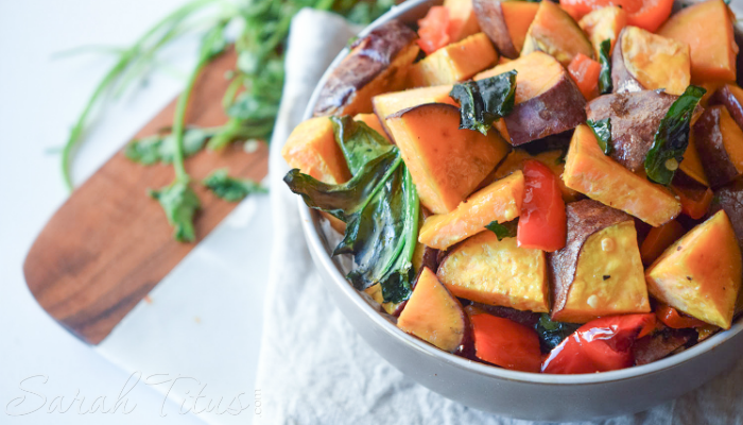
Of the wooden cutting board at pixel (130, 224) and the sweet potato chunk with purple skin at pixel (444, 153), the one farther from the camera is the wooden cutting board.
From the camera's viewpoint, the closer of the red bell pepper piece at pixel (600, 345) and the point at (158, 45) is the red bell pepper piece at pixel (600, 345).
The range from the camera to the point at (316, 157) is 28.1cm.
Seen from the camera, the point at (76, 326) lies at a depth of 36.5cm.
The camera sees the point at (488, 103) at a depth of 25.8cm.
